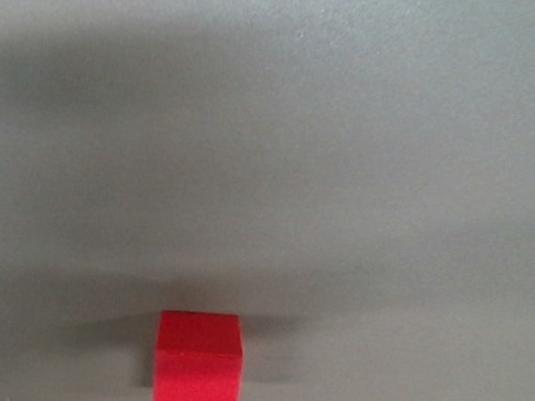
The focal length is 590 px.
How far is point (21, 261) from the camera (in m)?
0.256
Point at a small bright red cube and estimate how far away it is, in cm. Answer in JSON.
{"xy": [201, 342], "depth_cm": 24.0}
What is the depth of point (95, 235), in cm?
25.1
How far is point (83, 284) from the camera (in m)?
0.259
